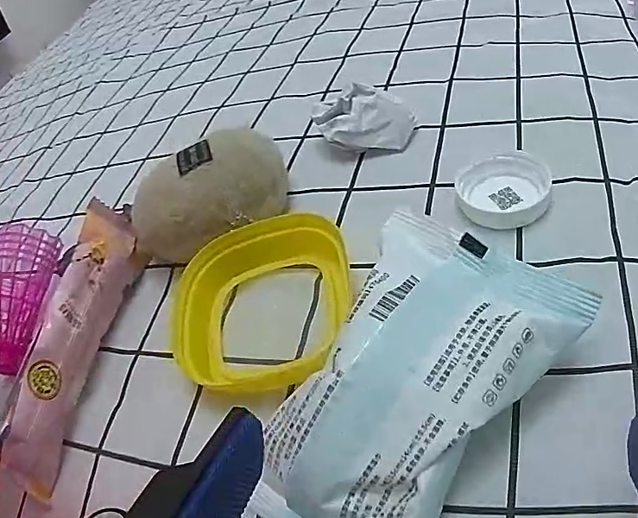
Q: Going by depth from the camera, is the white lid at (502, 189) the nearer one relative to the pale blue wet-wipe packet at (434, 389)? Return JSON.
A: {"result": false}
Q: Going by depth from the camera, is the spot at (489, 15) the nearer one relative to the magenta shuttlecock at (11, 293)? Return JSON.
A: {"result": false}
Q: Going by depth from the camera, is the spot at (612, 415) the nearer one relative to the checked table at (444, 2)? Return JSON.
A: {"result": true}
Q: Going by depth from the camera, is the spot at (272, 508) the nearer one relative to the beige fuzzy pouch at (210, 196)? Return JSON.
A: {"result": true}
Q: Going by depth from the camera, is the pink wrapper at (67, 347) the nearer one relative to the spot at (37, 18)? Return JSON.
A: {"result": true}
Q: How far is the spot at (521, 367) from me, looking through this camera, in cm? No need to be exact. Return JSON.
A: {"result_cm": 14}
